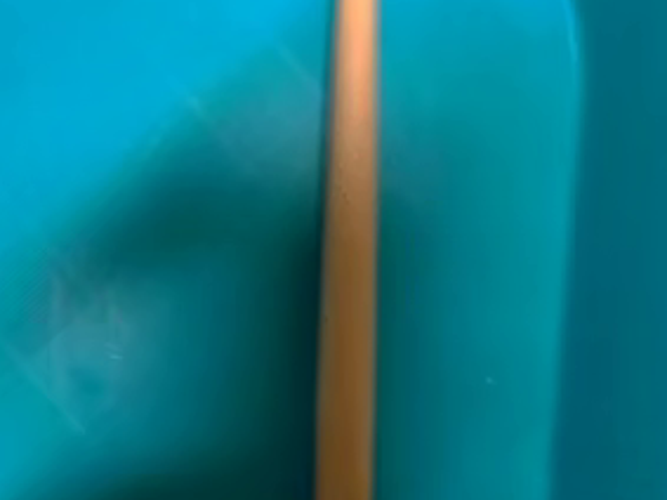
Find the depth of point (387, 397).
It's roughly 101 millimeters from the lens.
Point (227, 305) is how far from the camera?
About 99 millimeters.
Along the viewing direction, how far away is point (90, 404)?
97 millimeters from the camera.
